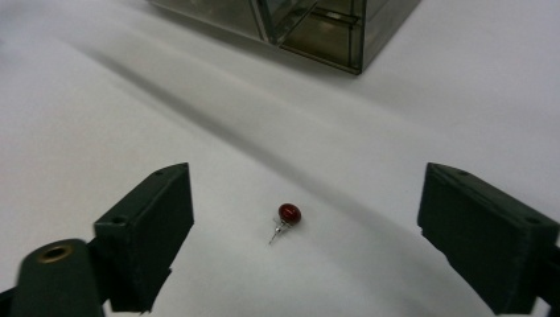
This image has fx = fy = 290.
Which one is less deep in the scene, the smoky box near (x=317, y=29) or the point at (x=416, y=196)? point at (x=416, y=196)
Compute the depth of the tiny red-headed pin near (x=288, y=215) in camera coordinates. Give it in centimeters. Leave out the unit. 13.5
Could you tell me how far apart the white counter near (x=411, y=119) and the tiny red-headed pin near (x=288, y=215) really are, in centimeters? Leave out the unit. 8.5
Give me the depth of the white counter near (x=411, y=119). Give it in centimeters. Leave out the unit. 15.5
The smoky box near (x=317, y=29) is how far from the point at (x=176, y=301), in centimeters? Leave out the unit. 16.2
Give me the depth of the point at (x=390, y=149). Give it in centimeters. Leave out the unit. 14.8
